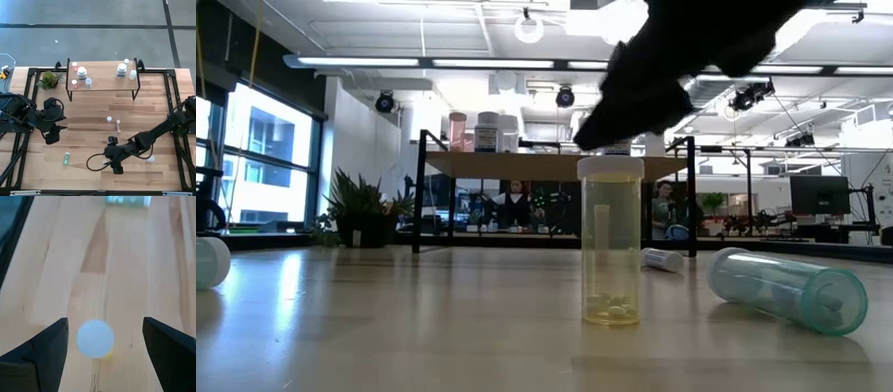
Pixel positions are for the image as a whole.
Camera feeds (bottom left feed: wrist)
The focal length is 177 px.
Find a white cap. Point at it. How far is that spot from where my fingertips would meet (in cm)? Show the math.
Where the fingertips would meet: at (108, 324), depth ≈ 10.9 cm
White cap: at (95, 338), depth ≈ 12.5 cm
Forward = object depth - fingertip depth = 12.5 - 10.9 = 1.6 cm
Right of the fingertips ≈ -0.8 cm
Down from the fingertips ≈ 1.3 cm
Straight-line distance = √(forward² + right² + down²) = √(1.6² + (-0.8)² + 1.3²) = 2.2 cm
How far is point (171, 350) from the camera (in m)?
0.07
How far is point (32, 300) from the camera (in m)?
0.21
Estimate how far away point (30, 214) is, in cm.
28.1
